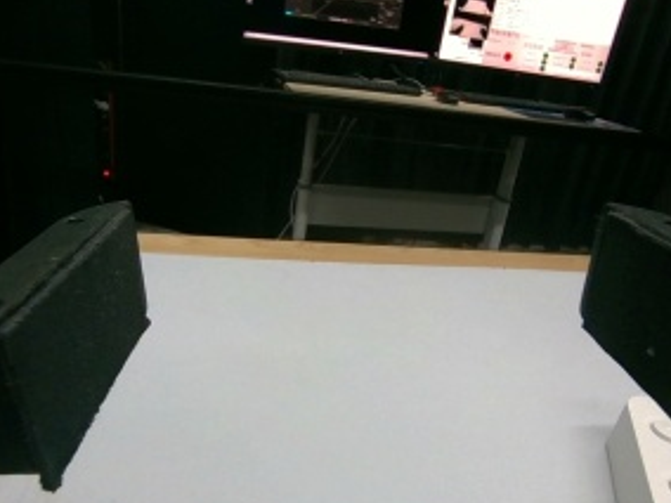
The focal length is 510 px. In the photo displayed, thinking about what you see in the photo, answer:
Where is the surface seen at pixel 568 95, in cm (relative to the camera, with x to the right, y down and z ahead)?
(95.2, -63.9, 210.8)

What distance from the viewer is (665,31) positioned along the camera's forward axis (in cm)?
215.7

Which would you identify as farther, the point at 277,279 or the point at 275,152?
the point at 275,152

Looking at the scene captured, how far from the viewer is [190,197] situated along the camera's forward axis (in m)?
2.054

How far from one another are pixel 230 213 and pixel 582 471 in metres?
1.911

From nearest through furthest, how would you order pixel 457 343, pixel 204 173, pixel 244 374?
pixel 244 374 → pixel 457 343 → pixel 204 173

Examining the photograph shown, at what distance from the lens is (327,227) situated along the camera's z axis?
2079 mm

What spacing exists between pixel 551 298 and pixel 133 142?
1.842m

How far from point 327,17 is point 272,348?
1451 mm

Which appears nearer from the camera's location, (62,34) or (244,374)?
(244,374)

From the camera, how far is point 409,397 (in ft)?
1.027

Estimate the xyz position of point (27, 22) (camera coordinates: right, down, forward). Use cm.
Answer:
(-73.6, -54.7, 119.9)

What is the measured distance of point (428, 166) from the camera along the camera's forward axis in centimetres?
230.4

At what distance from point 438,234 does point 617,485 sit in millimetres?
1913

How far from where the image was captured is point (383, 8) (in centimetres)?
156.4

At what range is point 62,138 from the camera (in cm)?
136.5

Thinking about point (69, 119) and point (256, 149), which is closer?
point (69, 119)

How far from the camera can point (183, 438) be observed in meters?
0.257

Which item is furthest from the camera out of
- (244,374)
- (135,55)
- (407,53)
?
(135,55)

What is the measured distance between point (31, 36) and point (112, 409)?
1.277 metres

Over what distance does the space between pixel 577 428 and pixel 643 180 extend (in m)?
2.549

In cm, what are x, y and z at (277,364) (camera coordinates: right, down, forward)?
(-3.7, 7.2, 32.7)

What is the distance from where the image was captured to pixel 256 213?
2.082m
